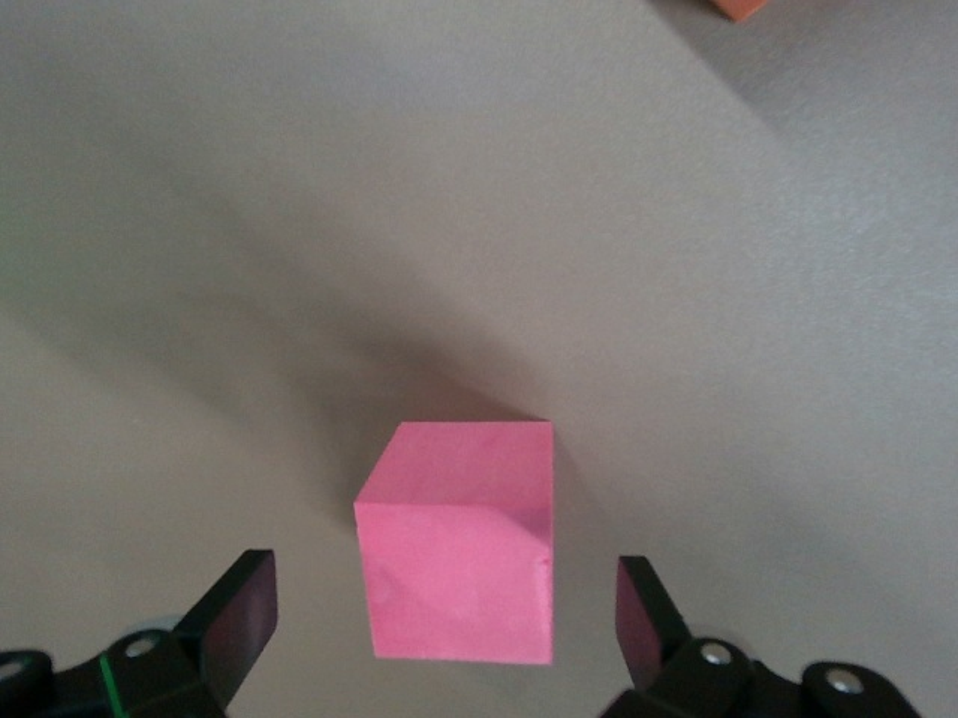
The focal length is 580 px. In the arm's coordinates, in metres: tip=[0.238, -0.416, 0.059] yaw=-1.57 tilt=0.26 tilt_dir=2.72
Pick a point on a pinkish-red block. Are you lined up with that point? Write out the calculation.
Pinkish-red block: pixel (457, 546)
Going straight down, the gripper lands at: (450, 571)
Offset right in the picture ≈ 0.002 m
Offset up in the picture ≈ 0.009 m
Picture right, in the arm's axes = (cos(yaw), sin(yaw)) = (cos(-1.57), sin(-1.57)) = (0.001, -1.000)
Picture up, in the arm's axes = (-sin(yaw), cos(yaw)) = (1.000, 0.001)
Move = offset right × picture right + offset up × picture up = 0.002 × (0.001, -1.000) + 0.009 × (1.000, 0.001) = (0.009, -0.002) m
Goal = tip + move = (0.238, -0.416) + (0.009, -0.002) = (0.247, -0.418) m
Distance to move = √(0.009² + (-0.002)²) = 0.009 m
Lined up (within 0.02 m)? 0.009 < 0.02, so yes
